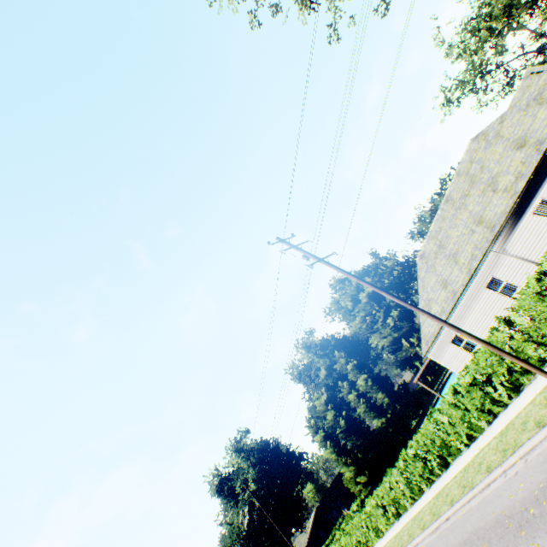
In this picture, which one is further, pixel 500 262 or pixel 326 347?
pixel 326 347

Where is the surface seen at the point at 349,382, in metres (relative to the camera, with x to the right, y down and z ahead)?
(16.20, 23.08, 57.94)

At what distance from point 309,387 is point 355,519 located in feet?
142

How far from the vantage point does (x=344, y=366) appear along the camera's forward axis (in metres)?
51.7

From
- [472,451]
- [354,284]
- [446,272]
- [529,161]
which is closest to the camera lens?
[472,451]

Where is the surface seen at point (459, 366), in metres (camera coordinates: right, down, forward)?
(13.94, 6.96, 20.52)

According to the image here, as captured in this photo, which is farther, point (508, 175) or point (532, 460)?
point (508, 175)

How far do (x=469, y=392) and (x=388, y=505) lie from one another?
10.6 m

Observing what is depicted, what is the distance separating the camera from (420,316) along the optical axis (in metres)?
23.1

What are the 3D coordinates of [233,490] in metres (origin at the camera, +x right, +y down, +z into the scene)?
(-6.76, 36.84, 46.50)

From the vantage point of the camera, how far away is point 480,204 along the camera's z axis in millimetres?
17875

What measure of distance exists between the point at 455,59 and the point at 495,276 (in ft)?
125

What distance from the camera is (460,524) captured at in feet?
29.4

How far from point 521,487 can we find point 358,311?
4921 cm

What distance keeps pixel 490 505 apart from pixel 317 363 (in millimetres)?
48350

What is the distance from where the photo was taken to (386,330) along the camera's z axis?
48594mm

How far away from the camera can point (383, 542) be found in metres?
17.3

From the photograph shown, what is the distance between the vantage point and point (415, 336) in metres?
45.3

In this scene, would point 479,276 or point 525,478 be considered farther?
point 479,276

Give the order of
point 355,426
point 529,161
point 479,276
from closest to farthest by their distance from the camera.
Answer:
point 529,161, point 479,276, point 355,426

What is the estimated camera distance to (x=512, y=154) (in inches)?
626

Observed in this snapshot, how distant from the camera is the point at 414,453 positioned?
48.0 ft

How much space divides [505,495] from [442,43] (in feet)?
158
